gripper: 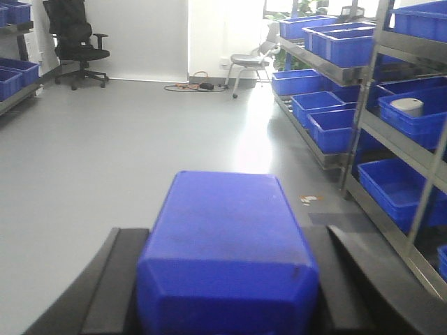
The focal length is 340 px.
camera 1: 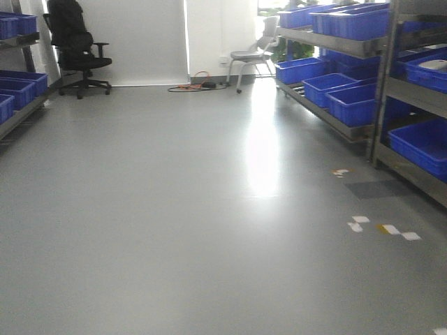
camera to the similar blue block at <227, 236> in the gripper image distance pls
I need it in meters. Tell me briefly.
About 0.08m from the camera.
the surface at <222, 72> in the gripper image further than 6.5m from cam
No.
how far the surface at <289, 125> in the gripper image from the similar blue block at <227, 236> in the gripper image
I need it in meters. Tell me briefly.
~3.11m
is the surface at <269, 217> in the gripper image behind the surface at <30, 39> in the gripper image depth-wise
No.
